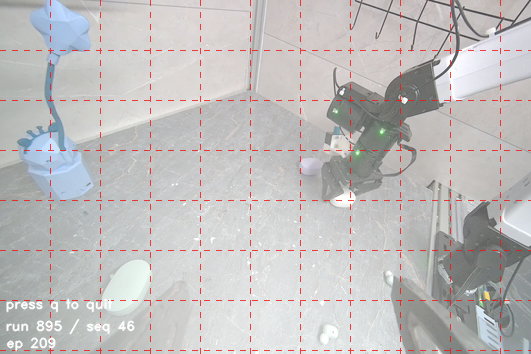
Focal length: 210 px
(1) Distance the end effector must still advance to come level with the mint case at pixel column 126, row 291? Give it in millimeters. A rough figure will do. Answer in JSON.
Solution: {"value_mm": 112}
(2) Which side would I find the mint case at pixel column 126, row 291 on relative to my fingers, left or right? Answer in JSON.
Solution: {"value": "left"}
